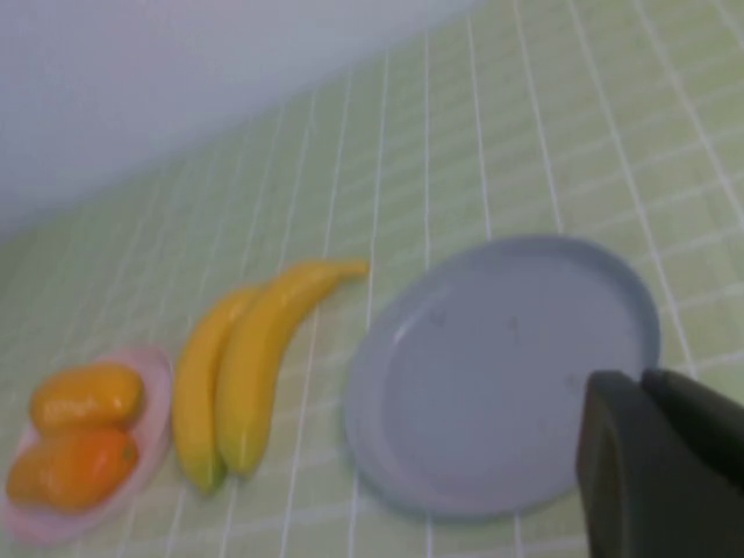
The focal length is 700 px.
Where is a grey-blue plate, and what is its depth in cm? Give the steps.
Location: (500, 372)
Edge pixels: (401, 509), (587, 242)
Apparent span = sqrt((587 - 401)^2 + (509 - 242)^2) = 325 px
Physical span ≈ 19.2 cm
Depth = focal length * physical span / apparent span = 700 * 19.2 / 325 = 41.4 cm
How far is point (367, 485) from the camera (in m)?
0.40
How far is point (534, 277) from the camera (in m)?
0.45
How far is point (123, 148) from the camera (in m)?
0.95
